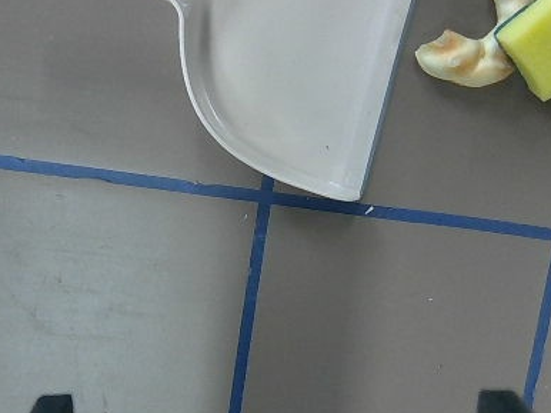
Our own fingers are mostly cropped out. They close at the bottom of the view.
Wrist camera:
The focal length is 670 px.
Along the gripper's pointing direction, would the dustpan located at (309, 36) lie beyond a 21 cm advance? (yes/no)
yes
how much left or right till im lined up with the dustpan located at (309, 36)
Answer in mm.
Looks like 42 mm to the right.
